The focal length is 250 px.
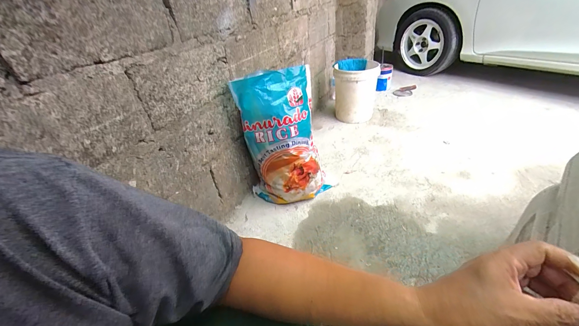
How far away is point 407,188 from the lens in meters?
1.221

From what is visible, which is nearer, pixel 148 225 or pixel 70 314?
pixel 70 314

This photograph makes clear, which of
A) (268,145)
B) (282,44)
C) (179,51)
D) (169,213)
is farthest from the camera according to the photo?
(282,44)

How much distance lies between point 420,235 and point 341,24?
1.633 m

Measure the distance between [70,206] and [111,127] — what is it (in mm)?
589

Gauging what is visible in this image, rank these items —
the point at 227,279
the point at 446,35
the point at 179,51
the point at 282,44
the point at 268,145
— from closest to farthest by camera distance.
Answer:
1. the point at 227,279
2. the point at 179,51
3. the point at 268,145
4. the point at 282,44
5. the point at 446,35

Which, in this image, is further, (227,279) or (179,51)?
(179,51)

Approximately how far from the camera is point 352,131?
1748mm

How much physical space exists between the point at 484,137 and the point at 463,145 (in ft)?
0.791

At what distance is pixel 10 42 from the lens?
46.6cm

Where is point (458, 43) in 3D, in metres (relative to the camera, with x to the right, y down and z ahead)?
(1.405, -0.995, 2.063)

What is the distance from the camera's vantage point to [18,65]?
48.1cm

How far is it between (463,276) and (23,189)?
353 mm

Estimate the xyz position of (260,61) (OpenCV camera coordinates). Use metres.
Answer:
(-0.140, -0.492, 1.201)

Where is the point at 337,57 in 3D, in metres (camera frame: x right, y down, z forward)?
(0.395, -0.869, 2.051)

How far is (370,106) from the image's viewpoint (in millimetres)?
1812

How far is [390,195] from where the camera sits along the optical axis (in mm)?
1186

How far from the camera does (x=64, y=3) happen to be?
0.529 metres

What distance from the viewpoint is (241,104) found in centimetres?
99.1

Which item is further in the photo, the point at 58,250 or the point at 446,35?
the point at 446,35

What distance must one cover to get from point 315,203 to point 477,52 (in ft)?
6.495

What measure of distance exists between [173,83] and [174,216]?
652 millimetres

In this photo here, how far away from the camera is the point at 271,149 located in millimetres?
1036
